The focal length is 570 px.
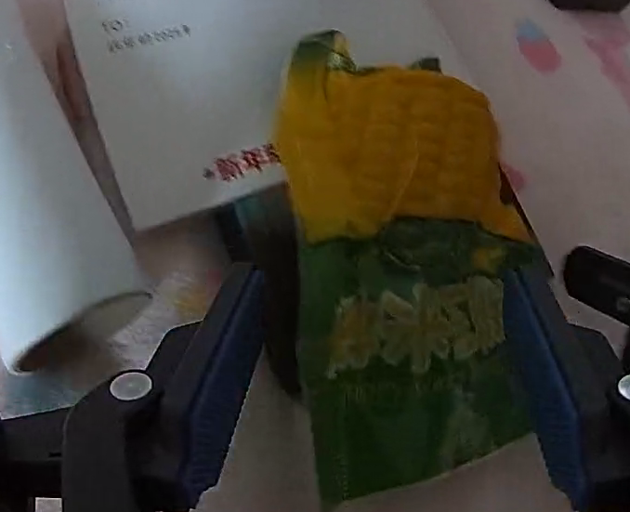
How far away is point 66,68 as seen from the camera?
0.159 metres

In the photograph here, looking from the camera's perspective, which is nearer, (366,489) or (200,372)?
(200,372)

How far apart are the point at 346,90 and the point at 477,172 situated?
0.133 feet

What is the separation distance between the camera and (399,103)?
139 millimetres

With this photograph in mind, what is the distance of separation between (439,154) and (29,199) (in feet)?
0.324

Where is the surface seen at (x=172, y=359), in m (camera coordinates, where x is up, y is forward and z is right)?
(-0.017, 0.091, -0.023)

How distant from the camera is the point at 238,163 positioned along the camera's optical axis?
166 millimetres

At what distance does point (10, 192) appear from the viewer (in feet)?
0.377

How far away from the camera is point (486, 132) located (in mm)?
147

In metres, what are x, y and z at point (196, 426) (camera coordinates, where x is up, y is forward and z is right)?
(-0.025, 0.078, -0.017)

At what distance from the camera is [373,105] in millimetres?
140

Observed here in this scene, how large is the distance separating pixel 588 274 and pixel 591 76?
0.140 meters

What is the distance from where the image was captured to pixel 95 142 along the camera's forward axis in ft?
0.514

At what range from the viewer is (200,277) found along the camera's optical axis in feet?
0.516

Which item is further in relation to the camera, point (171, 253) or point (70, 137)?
point (171, 253)

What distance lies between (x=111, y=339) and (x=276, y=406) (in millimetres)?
46

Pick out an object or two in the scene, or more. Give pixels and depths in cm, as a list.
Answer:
- white paper roll [14,168]: 11.7 cm
- white envelope [237,75]: 17.4 cm

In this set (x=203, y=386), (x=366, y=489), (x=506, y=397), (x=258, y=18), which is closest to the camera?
(x=203, y=386)
